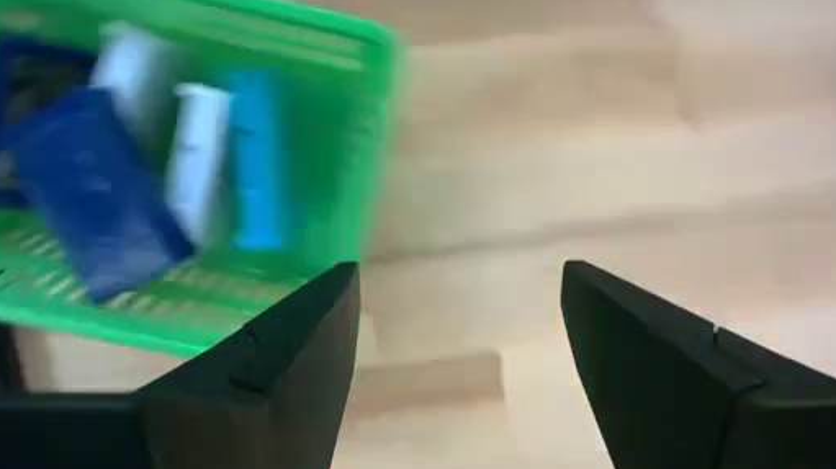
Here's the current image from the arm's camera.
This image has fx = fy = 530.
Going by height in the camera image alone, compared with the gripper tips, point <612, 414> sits lower.
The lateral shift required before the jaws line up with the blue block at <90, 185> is 11.0cm left.
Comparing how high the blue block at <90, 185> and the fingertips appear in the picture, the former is higher.
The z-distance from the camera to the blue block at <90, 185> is 16.0cm.
